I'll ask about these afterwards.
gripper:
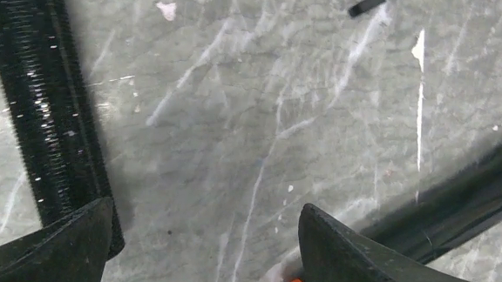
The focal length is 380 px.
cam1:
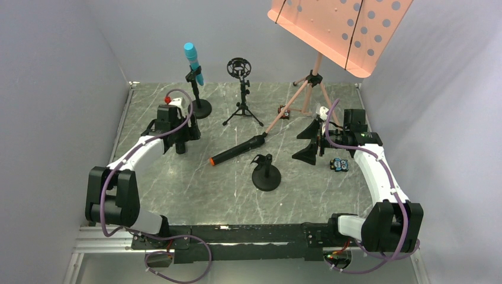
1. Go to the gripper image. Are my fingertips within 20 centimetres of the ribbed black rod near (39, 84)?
Yes.
